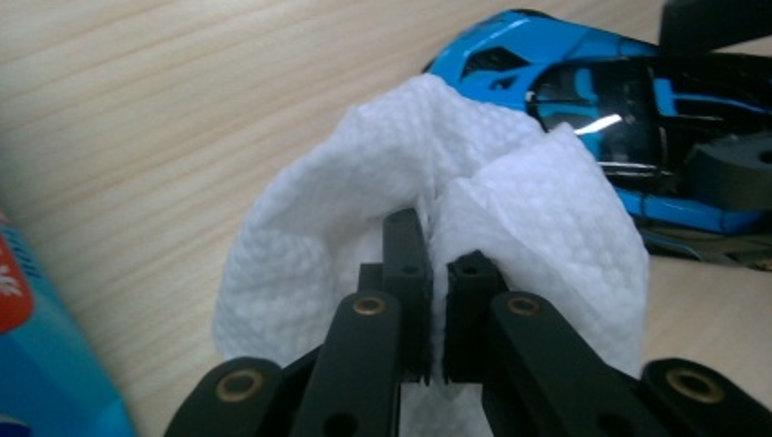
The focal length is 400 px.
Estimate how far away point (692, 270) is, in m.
0.123
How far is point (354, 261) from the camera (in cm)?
8.4
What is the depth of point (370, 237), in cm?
8.4
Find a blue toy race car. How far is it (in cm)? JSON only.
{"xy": [665, 113], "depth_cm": 10.0}
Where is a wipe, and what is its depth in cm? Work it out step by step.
Pixel: (446, 155)
Edges: (247, 217), (633, 226)
Size in the image = √((633 − 247)² + (226 − 217)²) = 386 px
Actual size ≈ 7.6 cm
Depth = focal length × actual size ÷ size in the image = 400 × 7.6 ÷ 386 = 7.9 cm
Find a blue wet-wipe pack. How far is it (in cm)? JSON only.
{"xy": [60, 397], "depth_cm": 7.6}
